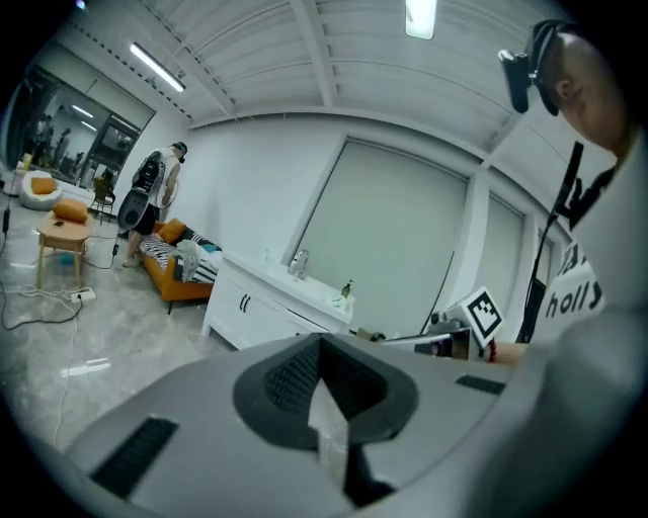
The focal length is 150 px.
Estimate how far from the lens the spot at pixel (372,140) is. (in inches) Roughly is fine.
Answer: 61 in.
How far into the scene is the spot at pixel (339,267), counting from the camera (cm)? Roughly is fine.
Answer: 152 cm.
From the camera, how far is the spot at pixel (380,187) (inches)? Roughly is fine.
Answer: 59 in.
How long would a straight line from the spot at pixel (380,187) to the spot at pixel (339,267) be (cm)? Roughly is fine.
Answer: 97 cm.
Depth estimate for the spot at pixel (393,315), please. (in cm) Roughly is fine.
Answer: 137 cm.
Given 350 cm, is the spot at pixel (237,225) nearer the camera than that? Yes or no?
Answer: Yes.
